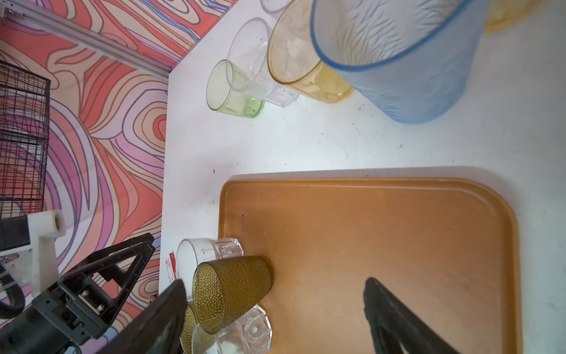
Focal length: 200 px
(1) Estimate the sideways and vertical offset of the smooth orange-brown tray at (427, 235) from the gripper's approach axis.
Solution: right: 14.7 cm and down: 4.1 cm
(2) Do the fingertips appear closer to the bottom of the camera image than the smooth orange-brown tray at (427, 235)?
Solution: yes
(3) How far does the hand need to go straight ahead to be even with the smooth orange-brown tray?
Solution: 7.8 cm
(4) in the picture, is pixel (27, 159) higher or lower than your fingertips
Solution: higher
